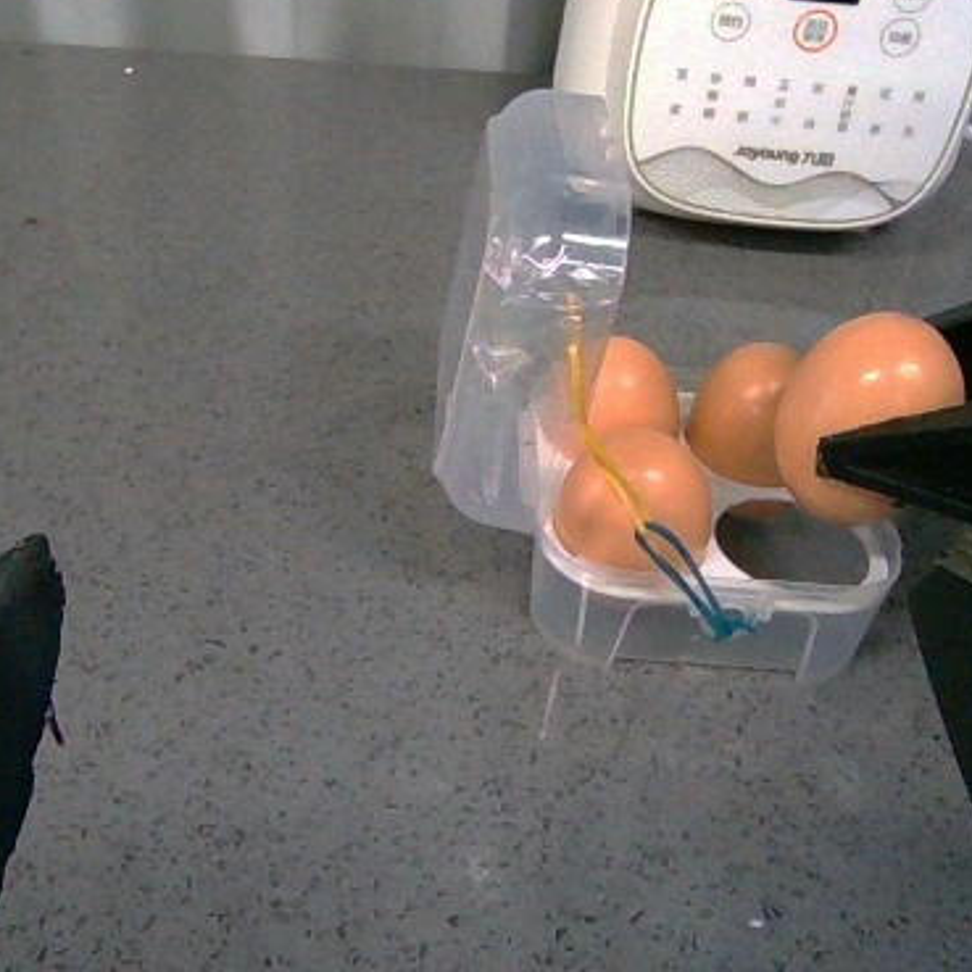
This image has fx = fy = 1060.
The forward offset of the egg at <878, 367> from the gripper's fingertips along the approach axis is 14.2cm.
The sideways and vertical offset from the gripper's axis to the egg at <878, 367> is 10.9cm right and 6.1cm down.
